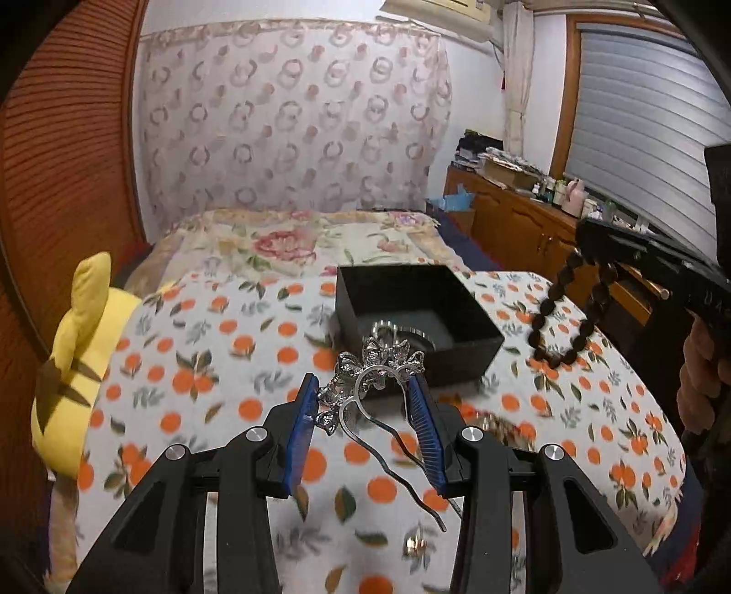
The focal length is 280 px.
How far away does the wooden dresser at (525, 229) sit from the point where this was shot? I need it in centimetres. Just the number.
144.2
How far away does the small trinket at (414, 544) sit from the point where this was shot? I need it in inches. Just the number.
5.4
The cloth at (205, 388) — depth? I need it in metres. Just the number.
0.215
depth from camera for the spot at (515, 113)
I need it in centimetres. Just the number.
151.6
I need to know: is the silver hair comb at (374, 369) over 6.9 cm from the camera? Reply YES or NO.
YES
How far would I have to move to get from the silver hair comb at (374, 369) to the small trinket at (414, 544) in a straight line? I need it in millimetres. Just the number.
131
